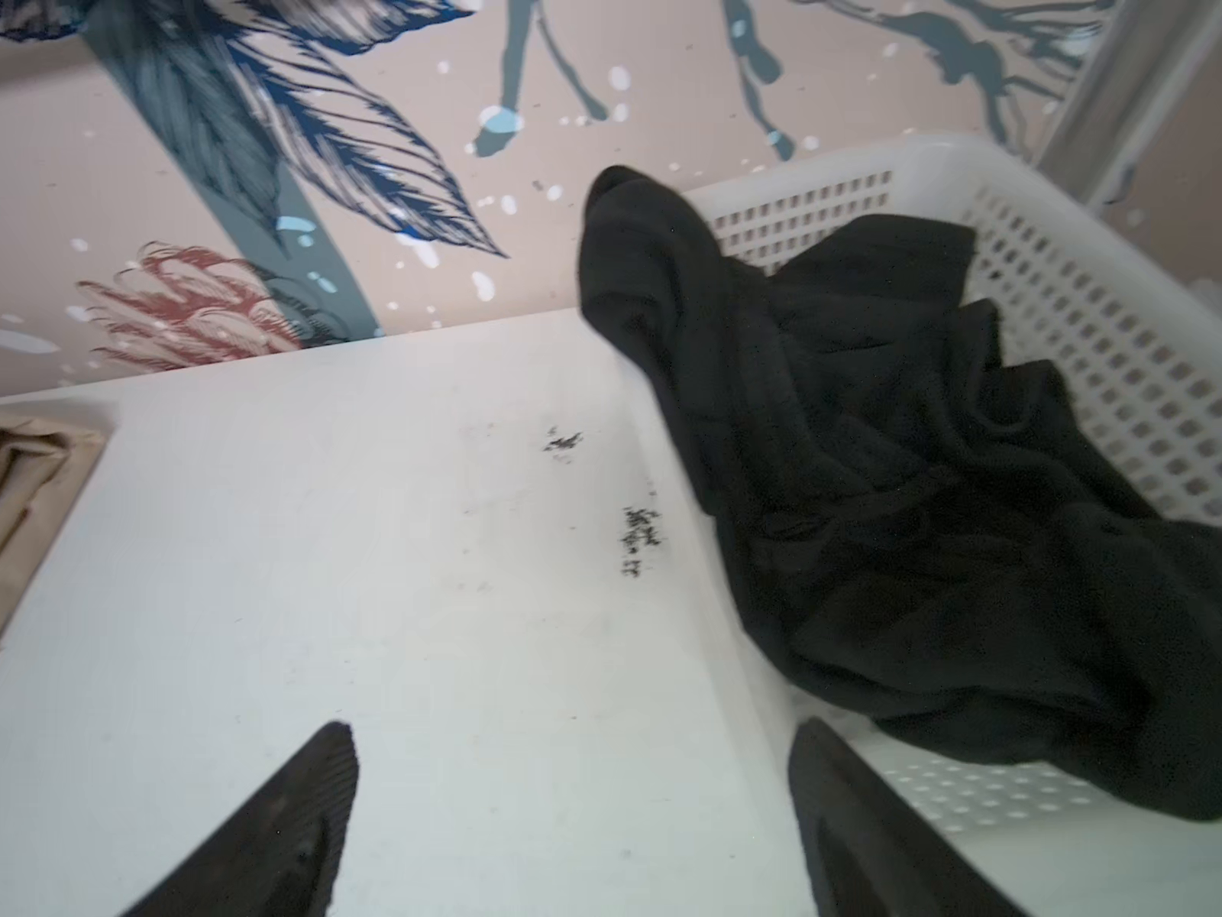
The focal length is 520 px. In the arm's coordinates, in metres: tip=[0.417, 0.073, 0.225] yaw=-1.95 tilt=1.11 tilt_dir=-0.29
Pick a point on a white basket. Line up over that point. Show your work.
White basket: at (1144, 373)
Spot straight below the gripper: (650, 811)
Offset right in the image ≈ 0.267 m
Offset up in the image ≈ 0.160 m
Image right, in the arm's axes = (cos(yaw), sin(yaw)) = (cos(-1.95), sin(-1.95)) = (-0.370, -0.929)
Image up, in the arm's axes = (-sin(yaw), cos(yaw)) = (0.929, -0.370)
Move = offset right · image right + offset up · image up = 0.267 · (-0.370, -0.929) + 0.160 · (0.929, -0.370) = (0.050, -0.307) m
Goal = tip + move = (0.417, 0.073) + (0.050, -0.307) = (0.467, -0.234) m
Length of the move = √(0.050² + (-0.307)²) = 0.311 m
Lined up to begin with (within 0.02 m)? 0.311 ≥ 0.02, so no
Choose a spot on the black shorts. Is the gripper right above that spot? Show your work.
Black shorts: at (915, 491)
Spot straight below the gripper: (650, 811)
Offset right in the image ≈ 0.158 m
Offset up in the image ≈ 0.128 m
Image right, in the arm's axes = (cos(yaw), sin(yaw)) = (cos(-1.95), sin(-1.95)) = (-0.370, -0.929)
Image up, in the arm's axes = (-sin(yaw), cos(yaw)) = (0.929, -0.370)
Move = offset right · image right + offset up · image up = 0.158 · (-0.370, -0.929) + 0.128 · (0.929, -0.370) = (0.060, -0.194) m
Goal = tip + move = (0.417, 0.073) + (0.060, -0.194) = (0.477, -0.121) m
Length of the move = √(0.060² + (-0.194)²) = 0.203 m
Lined up (within 0.02 m)? 0.203 ≥ 0.02, so no
